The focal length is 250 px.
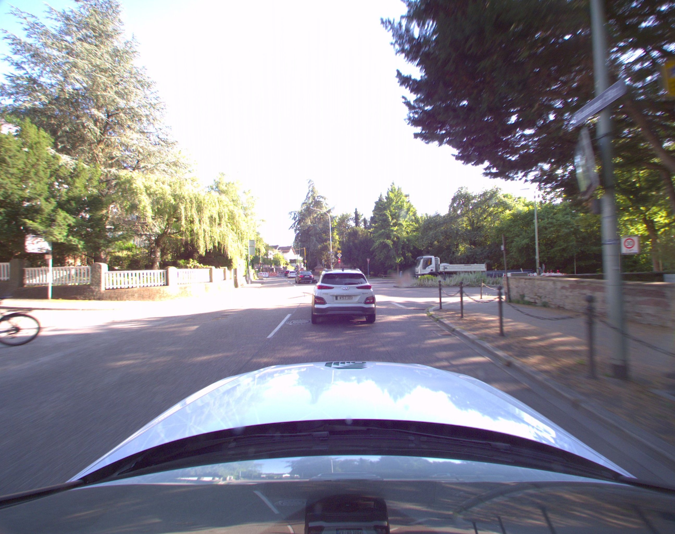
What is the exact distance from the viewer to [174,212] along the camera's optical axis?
13.9 m

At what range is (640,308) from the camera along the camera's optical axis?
18.5 ft

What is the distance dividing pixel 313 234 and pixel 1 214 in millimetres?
57307

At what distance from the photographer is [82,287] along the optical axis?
11.5 m

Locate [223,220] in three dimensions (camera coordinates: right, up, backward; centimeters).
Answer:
(-693, 257, -1480)

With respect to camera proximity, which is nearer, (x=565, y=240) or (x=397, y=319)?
(x=397, y=319)

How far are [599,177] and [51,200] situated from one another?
19.4 meters

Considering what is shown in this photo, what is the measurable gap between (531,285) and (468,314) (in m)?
3.44

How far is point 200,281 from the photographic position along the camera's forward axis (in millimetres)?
15297

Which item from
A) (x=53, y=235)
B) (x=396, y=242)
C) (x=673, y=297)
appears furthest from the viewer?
(x=396, y=242)

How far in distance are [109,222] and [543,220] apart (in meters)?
34.6

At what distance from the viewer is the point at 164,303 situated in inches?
474

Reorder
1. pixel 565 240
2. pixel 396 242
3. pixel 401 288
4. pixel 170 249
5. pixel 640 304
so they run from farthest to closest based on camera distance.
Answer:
pixel 396 242 → pixel 565 240 → pixel 170 249 → pixel 401 288 → pixel 640 304

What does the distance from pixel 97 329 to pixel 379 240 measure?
39.4 meters

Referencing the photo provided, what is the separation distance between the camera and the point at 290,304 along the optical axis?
35.7ft

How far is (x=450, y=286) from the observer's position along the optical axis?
67.7ft

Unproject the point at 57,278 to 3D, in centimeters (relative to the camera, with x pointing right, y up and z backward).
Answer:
(-1344, -62, -1192)

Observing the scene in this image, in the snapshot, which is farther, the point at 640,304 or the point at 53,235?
the point at 53,235

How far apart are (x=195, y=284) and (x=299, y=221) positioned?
54.7 m

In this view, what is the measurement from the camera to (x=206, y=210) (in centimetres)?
1360

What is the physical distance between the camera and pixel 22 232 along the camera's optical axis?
1103cm

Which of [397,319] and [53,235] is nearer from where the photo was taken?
[397,319]

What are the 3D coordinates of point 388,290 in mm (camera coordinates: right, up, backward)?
(3259, -1771, -17825)
